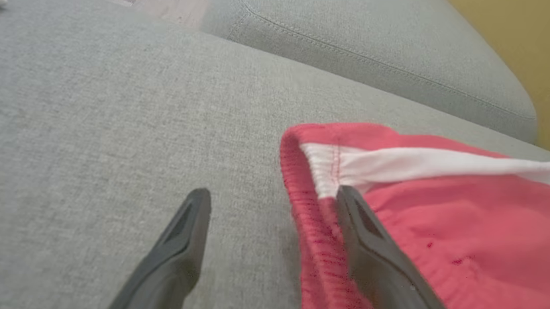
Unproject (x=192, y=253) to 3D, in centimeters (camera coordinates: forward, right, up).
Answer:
(7.9, -2.1, -2.5)

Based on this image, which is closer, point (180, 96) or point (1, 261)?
point (1, 261)

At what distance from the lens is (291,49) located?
410 millimetres

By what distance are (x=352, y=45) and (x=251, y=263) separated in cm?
37.5

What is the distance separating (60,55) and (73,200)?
10.0 cm

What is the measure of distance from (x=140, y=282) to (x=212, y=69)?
165 millimetres

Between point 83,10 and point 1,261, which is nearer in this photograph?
point 1,261

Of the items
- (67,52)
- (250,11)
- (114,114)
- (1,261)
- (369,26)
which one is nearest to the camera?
(1,261)

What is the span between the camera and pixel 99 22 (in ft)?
0.705

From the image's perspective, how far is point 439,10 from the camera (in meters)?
0.646

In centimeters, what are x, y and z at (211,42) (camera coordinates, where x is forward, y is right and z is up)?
(24.5, -4.8, 8.4)

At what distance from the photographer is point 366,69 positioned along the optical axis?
0.433m

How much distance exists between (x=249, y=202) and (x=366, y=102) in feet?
0.492

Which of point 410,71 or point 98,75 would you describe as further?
point 410,71

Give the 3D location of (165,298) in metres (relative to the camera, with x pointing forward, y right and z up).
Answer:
(0.067, -0.023, -0.031)

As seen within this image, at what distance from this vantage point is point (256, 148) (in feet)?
0.540

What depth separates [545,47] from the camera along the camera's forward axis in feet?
1.975

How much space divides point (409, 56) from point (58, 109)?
434mm

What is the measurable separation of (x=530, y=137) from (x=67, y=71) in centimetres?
63.4

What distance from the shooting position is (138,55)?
19.6cm

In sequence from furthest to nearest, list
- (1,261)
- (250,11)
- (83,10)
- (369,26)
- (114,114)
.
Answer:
(369,26), (250,11), (83,10), (114,114), (1,261)

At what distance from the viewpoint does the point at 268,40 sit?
1.331ft

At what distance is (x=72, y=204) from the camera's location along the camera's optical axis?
0.369 ft
